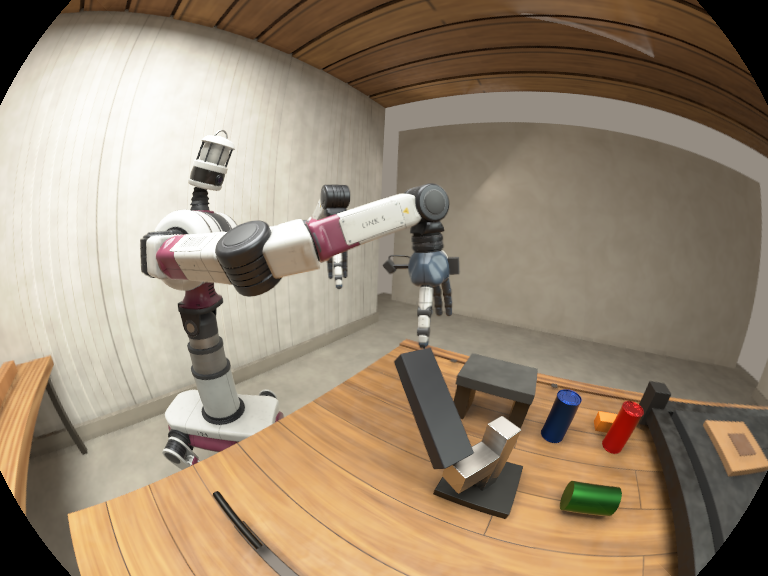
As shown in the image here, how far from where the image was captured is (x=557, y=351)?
101.87 inches

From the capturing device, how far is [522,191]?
306.1 cm

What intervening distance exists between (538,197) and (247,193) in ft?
11.390

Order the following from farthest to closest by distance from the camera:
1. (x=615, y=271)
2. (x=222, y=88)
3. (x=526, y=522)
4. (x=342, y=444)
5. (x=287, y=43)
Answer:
1. (x=615, y=271)
2. (x=287, y=43)
3. (x=222, y=88)
4. (x=342, y=444)
5. (x=526, y=522)

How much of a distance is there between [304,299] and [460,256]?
8.021 ft

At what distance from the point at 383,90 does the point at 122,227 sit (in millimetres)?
2904

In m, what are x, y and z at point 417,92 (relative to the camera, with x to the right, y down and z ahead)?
(0.392, -2.290, 2.376)

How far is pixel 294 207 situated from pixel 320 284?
2.716 ft

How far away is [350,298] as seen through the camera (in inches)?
118.10

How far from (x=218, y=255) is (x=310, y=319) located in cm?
228.0

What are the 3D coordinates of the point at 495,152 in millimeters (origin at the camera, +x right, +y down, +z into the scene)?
(1632, -1984, 3145)

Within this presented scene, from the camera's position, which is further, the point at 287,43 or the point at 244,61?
the point at 287,43

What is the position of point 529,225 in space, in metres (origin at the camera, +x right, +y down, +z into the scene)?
(2.028, -0.871, 3.104)

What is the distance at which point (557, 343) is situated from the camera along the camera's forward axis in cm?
280.9

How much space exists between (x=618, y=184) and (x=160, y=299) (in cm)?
498.8

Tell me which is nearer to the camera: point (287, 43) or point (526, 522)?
point (526, 522)

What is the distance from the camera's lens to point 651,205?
1.963 metres

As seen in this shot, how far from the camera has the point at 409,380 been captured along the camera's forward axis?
0.375 m

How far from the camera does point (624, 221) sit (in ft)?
7.470

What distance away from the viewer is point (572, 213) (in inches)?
106.89

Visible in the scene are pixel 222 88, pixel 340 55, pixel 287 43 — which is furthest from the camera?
pixel 340 55

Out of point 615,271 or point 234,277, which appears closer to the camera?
point 234,277

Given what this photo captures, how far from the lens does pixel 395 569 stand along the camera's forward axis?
226 mm
